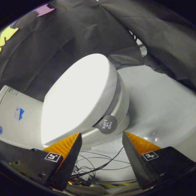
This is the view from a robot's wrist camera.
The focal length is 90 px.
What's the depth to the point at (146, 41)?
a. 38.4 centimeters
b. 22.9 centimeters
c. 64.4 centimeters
a
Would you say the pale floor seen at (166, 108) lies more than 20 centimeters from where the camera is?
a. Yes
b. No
a
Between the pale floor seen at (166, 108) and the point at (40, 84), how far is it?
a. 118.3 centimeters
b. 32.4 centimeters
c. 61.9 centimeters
a
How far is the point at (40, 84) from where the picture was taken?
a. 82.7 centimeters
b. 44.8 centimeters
a
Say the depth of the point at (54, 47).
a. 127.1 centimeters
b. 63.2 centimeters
b
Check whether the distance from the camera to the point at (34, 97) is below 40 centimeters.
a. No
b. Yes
a
